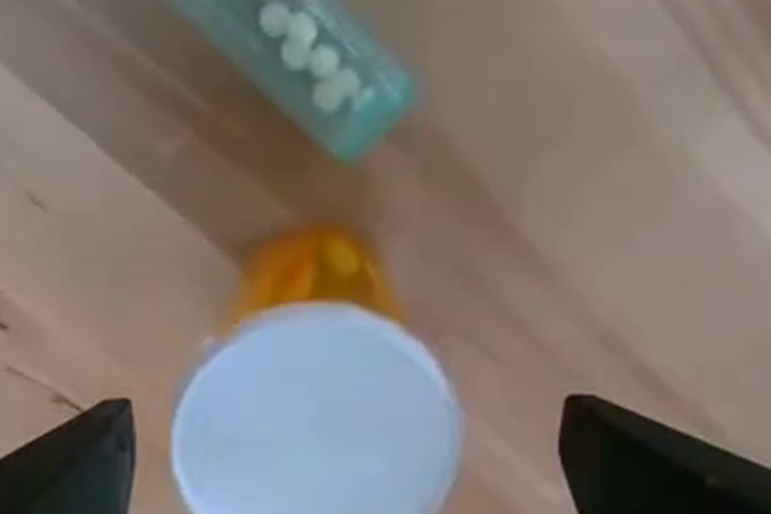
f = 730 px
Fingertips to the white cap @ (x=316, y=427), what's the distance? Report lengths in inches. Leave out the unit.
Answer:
0.3
